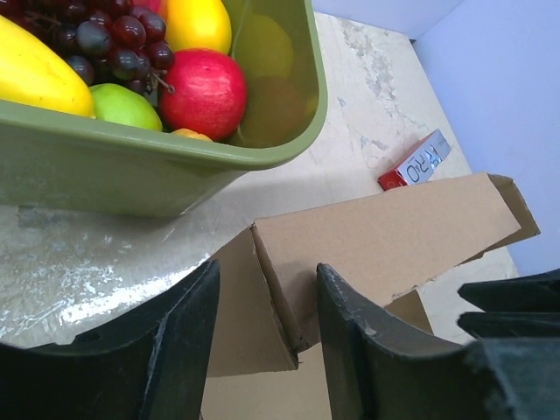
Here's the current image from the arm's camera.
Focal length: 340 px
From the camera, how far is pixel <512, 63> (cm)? Its depth is about 68.1 centimetres.
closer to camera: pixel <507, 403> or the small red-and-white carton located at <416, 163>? That's pixel <507, 403>.
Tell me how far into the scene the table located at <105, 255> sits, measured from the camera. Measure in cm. About 27.5 centimetres.
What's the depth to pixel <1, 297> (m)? 0.230 metres, roughly.
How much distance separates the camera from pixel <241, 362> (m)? The depth is 0.174 metres.
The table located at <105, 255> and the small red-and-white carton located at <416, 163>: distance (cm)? roughly 44.1 centimetres
